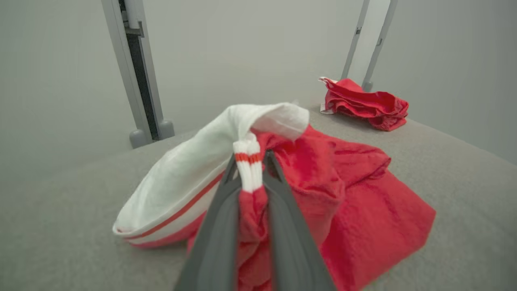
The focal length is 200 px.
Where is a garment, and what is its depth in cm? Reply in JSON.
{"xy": [376, 106], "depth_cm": 33.6}
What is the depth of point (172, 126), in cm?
61.1
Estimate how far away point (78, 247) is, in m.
0.152
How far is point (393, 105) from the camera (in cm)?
32.7
